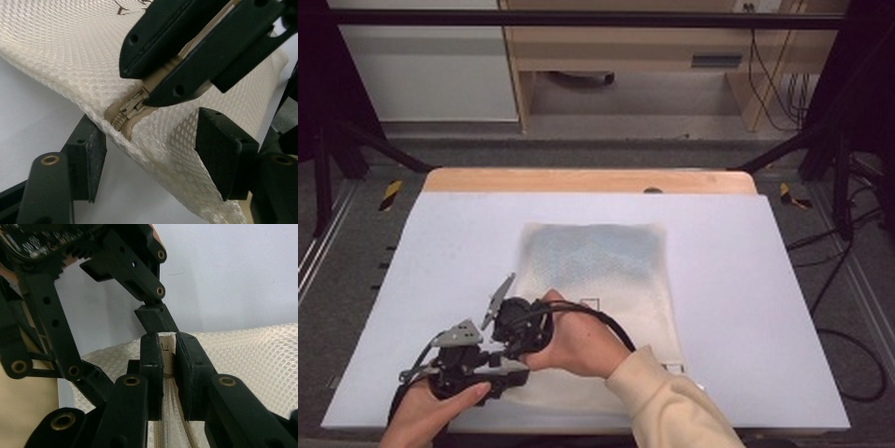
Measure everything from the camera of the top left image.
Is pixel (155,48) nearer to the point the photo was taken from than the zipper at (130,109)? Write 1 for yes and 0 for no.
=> 1
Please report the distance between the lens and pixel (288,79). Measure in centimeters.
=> 28.1 cm.
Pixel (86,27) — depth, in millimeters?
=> 154 mm.
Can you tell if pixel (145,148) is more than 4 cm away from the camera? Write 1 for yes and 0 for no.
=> 1
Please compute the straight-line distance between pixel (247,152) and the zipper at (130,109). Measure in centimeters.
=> 4.5 cm.
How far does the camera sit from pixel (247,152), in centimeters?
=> 6.5 cm.
